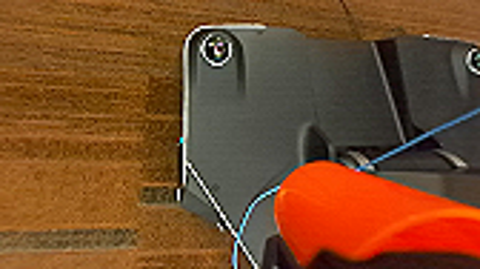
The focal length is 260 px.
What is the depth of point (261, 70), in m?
0.462
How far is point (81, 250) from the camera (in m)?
0.652
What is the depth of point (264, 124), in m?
0.437
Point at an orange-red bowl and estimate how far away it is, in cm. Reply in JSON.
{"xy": [372, 216], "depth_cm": 10.5}
